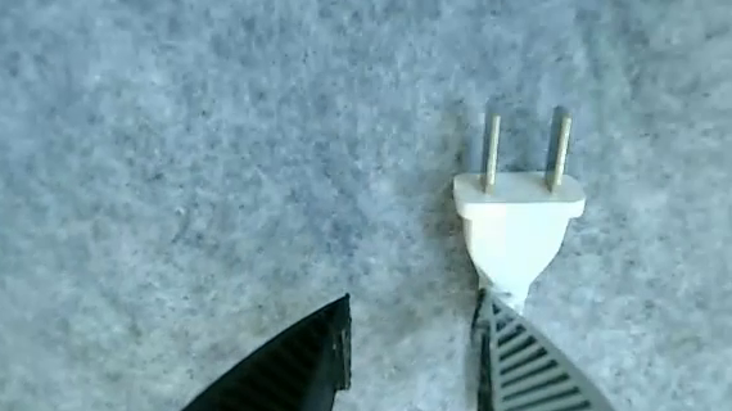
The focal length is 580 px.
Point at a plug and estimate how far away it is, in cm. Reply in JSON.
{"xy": [519, 218], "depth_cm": 11.3}
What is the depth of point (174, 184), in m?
0.119
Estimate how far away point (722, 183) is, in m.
0.119
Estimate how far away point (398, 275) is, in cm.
12.8
